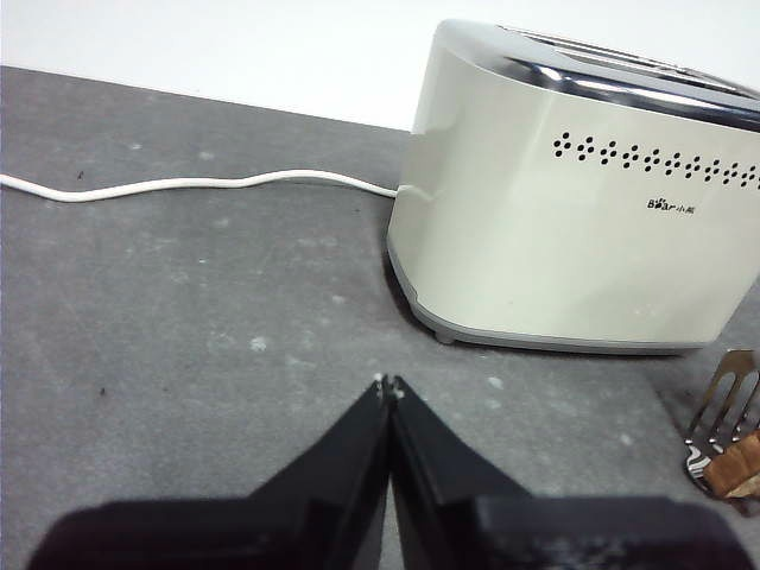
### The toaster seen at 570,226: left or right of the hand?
Right.

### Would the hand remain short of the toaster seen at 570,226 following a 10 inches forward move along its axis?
No.

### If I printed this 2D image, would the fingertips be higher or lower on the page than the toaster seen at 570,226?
Lower.

